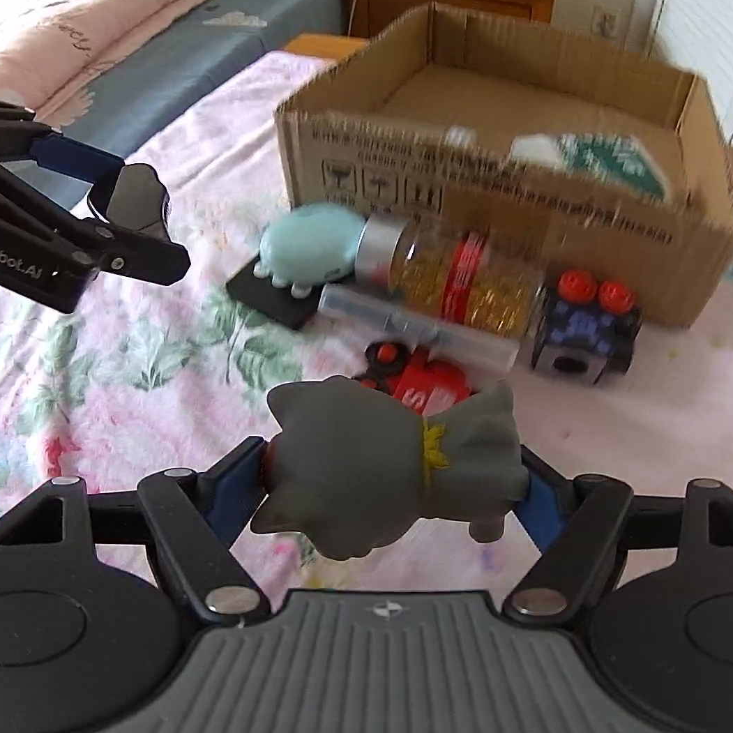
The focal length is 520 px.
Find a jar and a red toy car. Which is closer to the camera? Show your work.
Jar: pixel (446, 275), depth ~ 24.4 cm
Red toy car: pixel (426, 385), depth ~ 21.6 cm
Depths: 21.6 < 24.4
Answer: red toy car
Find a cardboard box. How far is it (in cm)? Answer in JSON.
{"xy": [368, 142], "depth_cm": 25.2}
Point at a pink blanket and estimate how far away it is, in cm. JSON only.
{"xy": [127, 388], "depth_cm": 24.5}
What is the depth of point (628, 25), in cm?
122.8
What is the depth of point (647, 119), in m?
0.394
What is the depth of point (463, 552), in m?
0.197
